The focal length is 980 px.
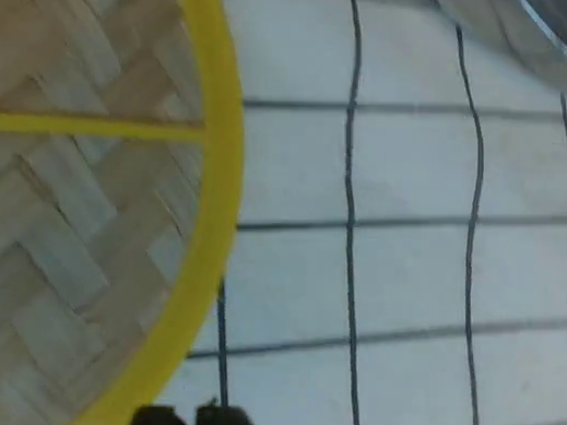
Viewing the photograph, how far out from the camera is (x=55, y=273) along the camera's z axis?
0.24 m

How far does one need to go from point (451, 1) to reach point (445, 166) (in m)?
0.06

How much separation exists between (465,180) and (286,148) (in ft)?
0.23

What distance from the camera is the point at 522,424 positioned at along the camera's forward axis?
1.165ft

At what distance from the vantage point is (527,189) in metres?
0.36

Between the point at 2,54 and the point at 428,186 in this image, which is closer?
the point at 2,54

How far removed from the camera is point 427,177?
337 millimetres

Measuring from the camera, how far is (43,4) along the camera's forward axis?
0.789 feet

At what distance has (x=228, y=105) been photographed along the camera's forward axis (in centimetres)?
28.1

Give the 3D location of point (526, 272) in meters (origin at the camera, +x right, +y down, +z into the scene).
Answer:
(0.084, 0.021, 0.359)

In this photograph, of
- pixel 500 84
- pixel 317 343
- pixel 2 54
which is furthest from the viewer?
pixel 500 84

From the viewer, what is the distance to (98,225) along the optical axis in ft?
0.81

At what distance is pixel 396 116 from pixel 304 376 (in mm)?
91

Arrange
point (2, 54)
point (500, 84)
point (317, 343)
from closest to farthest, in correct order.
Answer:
point (2, 54) < point (317, 343) < point (500, 84)

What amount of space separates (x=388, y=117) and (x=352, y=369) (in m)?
0.08

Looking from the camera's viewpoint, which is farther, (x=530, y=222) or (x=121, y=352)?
(x=530, y=222)

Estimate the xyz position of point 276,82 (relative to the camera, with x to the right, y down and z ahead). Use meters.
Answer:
(-0.002, -0.040, 0.308)

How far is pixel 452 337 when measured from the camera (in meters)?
0.34

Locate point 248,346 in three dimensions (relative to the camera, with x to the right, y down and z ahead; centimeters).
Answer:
(-1.1, 4.1, 29.9)

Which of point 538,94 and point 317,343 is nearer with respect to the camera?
point 317,343

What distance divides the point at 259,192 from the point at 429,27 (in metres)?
0.09

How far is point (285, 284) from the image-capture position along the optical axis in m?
0.31

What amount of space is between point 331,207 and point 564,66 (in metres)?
0.08
